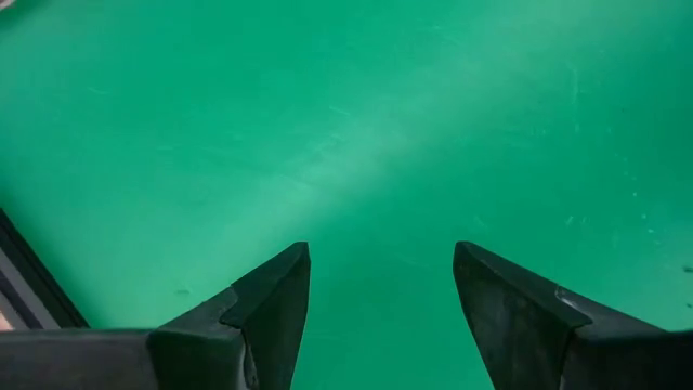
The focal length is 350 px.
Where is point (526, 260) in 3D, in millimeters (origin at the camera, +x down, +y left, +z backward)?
(39, -110, -216)

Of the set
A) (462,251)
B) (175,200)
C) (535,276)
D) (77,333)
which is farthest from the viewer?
(175,200)

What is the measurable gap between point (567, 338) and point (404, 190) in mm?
162

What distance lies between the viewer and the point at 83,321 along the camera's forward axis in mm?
209

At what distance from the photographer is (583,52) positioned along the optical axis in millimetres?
226

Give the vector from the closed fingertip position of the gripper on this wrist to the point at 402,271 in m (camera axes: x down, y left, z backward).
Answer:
(0.026, -0.022, -0.105)

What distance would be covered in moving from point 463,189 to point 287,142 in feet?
0.374

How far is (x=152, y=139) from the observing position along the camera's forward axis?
21.8cm

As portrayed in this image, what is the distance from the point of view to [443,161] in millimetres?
220

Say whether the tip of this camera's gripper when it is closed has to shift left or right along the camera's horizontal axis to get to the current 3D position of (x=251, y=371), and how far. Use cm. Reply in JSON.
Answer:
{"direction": "left", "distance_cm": 2.7}

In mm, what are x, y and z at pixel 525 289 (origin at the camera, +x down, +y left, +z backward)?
(19, -36, -72)

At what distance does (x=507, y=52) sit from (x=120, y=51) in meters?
0.248

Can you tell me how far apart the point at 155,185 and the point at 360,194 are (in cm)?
12.7

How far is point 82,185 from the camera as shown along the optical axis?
0.215 m

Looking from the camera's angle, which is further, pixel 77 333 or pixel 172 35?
pixel 172 35

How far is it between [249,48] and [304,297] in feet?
0.602

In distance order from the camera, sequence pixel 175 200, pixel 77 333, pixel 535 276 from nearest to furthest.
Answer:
1. pixel 77 333
2. pixel 535 276
3. pixel 175 200

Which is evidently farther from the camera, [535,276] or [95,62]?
[95,62]

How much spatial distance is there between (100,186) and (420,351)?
0.726 ft

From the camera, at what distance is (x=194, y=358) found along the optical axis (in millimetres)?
43

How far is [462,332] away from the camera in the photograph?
0.212 m

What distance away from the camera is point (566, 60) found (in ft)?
0.740

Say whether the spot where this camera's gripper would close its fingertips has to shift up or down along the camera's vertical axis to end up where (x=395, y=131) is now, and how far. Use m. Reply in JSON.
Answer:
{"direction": "up", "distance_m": 0.061}

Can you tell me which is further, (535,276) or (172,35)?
(172,35)

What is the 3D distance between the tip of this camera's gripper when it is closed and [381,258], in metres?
0.107

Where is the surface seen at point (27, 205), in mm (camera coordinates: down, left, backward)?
(5, 198, -214)

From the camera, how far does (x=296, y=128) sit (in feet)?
0.721
